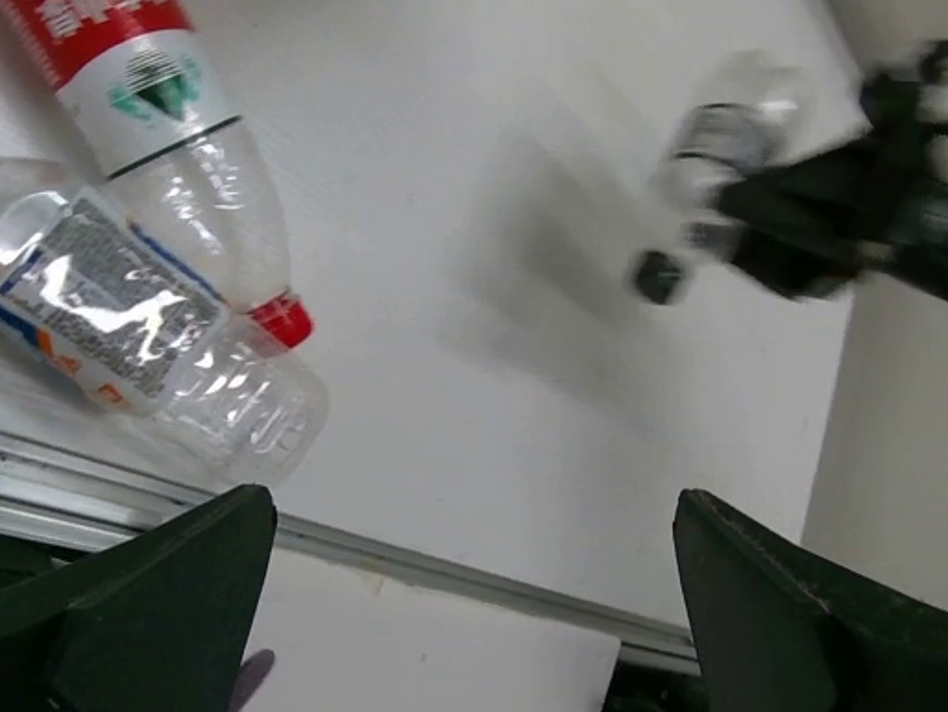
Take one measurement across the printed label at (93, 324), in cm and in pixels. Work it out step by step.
True size: about 5.8 cm
Edges: (59, 368), (152, 251)
Size in pixels = sqrt((152 - 59)^2 + (368 - 251)^2) = 149 px
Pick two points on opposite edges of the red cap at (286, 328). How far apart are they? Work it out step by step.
True size: about 2.5 cm
Edges: (270, 300), (297, 345)
Size in pixels = sqrt((297 - 270)^2 + (345 - 300)^2) = 52 px
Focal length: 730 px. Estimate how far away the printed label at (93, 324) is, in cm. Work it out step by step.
Distance = focal length * true size / size in pixels = 730 * 5.8 / 149 = 28.4 cm
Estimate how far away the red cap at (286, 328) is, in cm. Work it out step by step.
Distance = focal length * true size / size in pixels = 730 * 2.5 / 52 = 35.1 cm
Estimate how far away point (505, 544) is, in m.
0.526
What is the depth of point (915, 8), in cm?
79.9
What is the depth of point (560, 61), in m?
0.522
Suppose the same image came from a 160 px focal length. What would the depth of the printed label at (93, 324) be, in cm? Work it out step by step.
Distance = focal length * true size / size in pixels = 160 * 5.8 / 149 = 6.2 cm
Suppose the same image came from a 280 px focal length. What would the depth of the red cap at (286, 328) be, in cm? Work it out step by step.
Distance = focal length * true size / size in pixels = 280 * 2.5 / 52 = 13.5 cm
